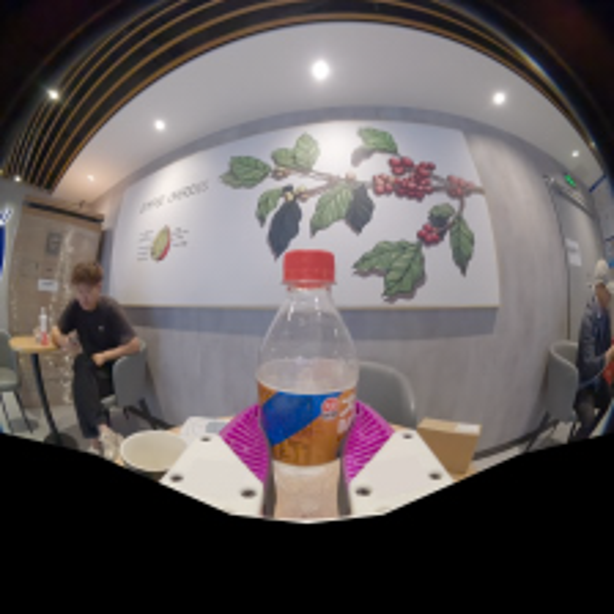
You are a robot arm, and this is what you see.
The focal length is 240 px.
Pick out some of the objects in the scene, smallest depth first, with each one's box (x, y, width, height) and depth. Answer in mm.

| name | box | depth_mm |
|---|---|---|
| brown cardboard box | [417, 419, 65, 61] | 287 |
| gray chair | [356, 362, 61, 66] | 1027 |
| gray chair | [101, 340, 55, 88] | 1277 |
| coffee plant wall picture | [219, 126, 266, 176] | 1284 |

